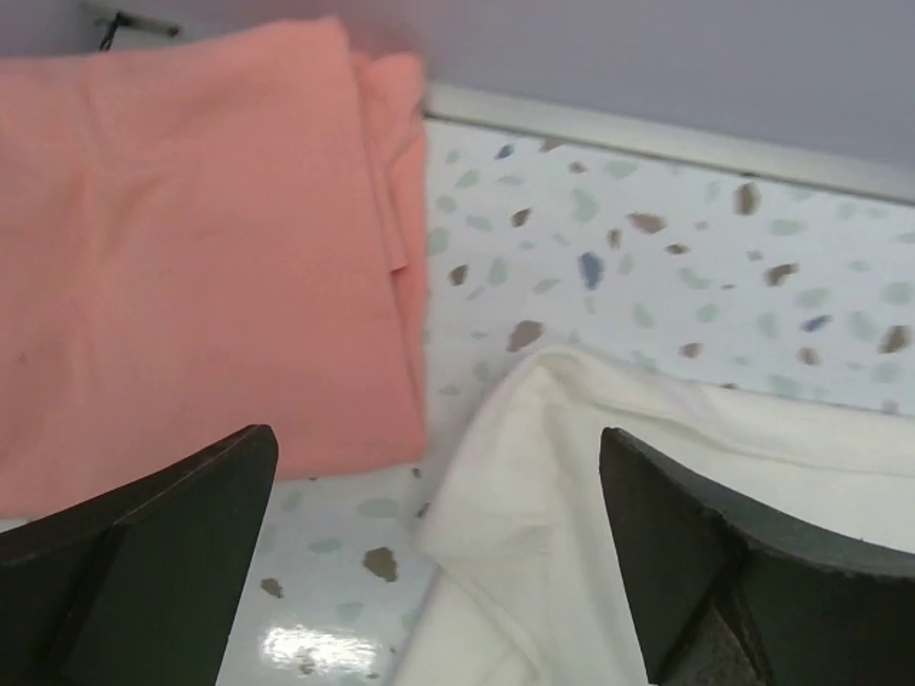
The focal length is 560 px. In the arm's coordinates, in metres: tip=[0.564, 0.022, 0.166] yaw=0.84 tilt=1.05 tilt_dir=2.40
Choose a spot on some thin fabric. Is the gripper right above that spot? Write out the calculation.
Thin fabric: pixel (215, 232)
Going straight down, the gripper lands at: (440, 451)
Gap right in the image ≈ -0.113 m
Gap up in the image ≈ 0.105 m
Image right, in the arm's axes = (cos(yaw), sin(yaw)) = (cos(0.84), sin(0.84)) = (0.667, 0.745)
Image up, in the arm's axes = (-sin(yaw), cos(yaw)) = (-0.745, 0.667)
Move = gap right · image right + gap up · image up = -0.113 · (0.667, 0.745) + 0.105 · (-0.745, 0.667) = (-0.154, -0.014) m
Target = tip + move = (0.564, 0.022) + (-0.154, -0.014) = (0.410, 0.008) m
Distance to move = √((-0.154)² + (-0.014)²) = 0.155 m
Lined up (within 0.02 m)? 0.155 ≥ 0.02, so no
